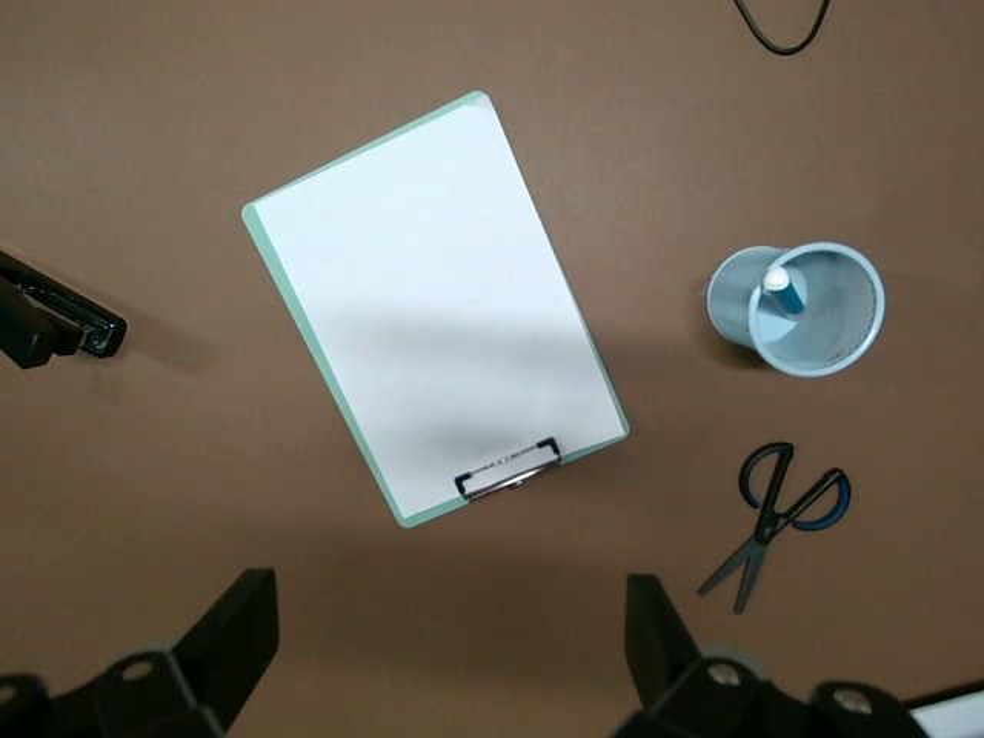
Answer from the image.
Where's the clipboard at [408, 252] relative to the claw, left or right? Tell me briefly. Left!
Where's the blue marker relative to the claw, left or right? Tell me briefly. Right!
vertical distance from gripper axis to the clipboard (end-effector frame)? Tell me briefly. A correction of 119 millimetres up.
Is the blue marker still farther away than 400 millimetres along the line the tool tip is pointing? No
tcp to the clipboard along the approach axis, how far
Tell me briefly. About 343 millimetres.
